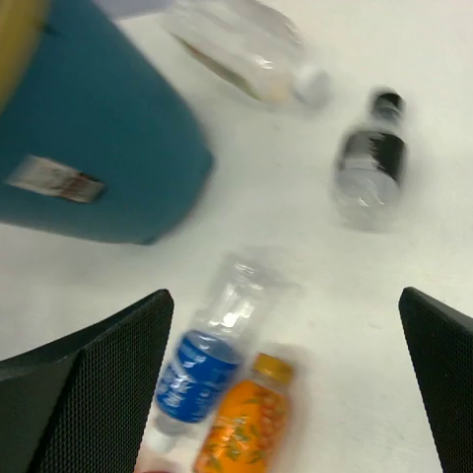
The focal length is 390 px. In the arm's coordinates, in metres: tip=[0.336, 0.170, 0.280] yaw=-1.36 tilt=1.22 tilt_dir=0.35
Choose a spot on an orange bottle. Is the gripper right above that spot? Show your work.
Orange bottle: pixel (247, 424)
Going straight down, the gripper lands at: (381, 336)
Offset right in the picture ~ -0.109 m
Offset up in the picture ~ -0.075 m
Picture right, in the arm's axes = (cos(yaw), sin(yaw)) = (cos(-1.36), sin(-1.36)) = (0.209, -0.978)
Picture up, in the arm's axes = (-sin(yaw), cos(yaw)) = (0.978, 0.209)
Move = offset right * picture right + offset up * picture up = -0.109 * (0.209, -0.978) + (-0.075) * (0.978, 0.209) = (-0.096, 0.091) m
Target = tip + move = (0.336, 0.170) + (-0.096, 0.091) = (0.240, 0.261) m
Distance to move = sqrt((-0.096)**2 + 0.091**2) = 0.132 m
Lined up (within 0.02 m)? 0.132 >= 0.02, so no
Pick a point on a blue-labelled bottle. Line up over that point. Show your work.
Blue-labelled bottle: pixel (203, 365)
Going straight down, the gripper lands at: (381, 336)
Offset right in the picture ~ -0.156 m
Offset up in the picture ~ -0.026 m
Picture right, in the arm's axes = (cos(yaw), sin(yaw)) = (cos(-1.36), sin(-1.36)) = (0.209, -0.978)
Picture up, in the arm's axes = (-sin(yaw), cos(yaw)) = (0.978, 0.209)
Move = offset right * picture right + offset up * picture up = -0.156 * (0.209, -0.978) + (-0.026) * (0.978, 0.209) = (-0.058, 0.147) m
Target = tip + move = (0.336, 0.170) + (-0.058, 0.147) = (0.278, 0.317) m
Distance to move = sqrt((-0.058)**2 + 0.147**2) = 0.158 m
Lined up already (within 0.02 m)? 0.158 >= 0.02, so no
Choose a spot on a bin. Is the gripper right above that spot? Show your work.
Bin: pixel (74, 148)
Going straight down, the gripper lands at: (381, 336)
Offset right in the picture ~ -0.186 m
Offset up in the picture ~ 0.128 m
Picture right, in the arm's axes = (cos(yaw), sin(yaw)) = (cos(-1.36), sin(-1.36)) = (0.209, -0.978)
Picture up, in the arm's axes = (-sin(yaw), cos(yaw)) = (0.978, 0.209)
Move = offset right * picture right + offset up * picture up = -0.186 * (0.209, -0.978) + 0.128 * (0.978, 0.209) = (0.086, 0.209) m
Target = tip + move = (0.336, 0.170) + (0.086, 0.209) = (0.422, 0.379) m
Distance to move = sqrt(0.086**2 + 0.209**2) = 0.226 m
Lined up (within 0.02 m)? 0.226 >= 0.02, so no
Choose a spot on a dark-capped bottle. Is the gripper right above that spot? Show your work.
Dark-capped bottle: pixel (371, 168)
Going straight down, the gripper lands at: (381, 336)
Offset right in the picture ~ 0.011 m, after correcting for the viewing angle (in raw pixels, the point is left of the landing spot)
Offset up in the picture ~ 0.139 m
Picture right, in the arm's axes = (cos(yaw), sin(yaw)) = (cos(-1.36), sin(-1.36)) = (0.209, -0.978)
Picture up, in the arm's axes = (-sin(yaw), cos(yaw)) = (0.978, 0.209)
Move = offset right * picture right + offset up * picture up = 0.011 * (0.209, -0.978) + 0.139 * (0.978, 0.209) = (0.138, 0.018) m
Target = tip + move = (0.336, 0.170) + (0.138, 0.018) = (0.474, 0.188) m
Distance to move = sqrt(0.138**2 + 0.018**2) = 0.139 m
Lined up (within 0.02 m)? 0.139 >= 0.02, so no
